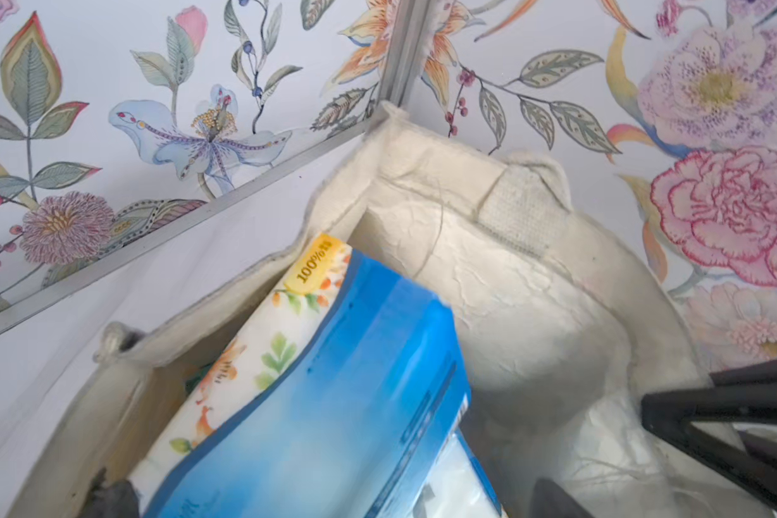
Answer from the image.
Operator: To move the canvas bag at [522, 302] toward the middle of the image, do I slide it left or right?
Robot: left
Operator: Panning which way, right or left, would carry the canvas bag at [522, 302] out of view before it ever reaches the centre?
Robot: left
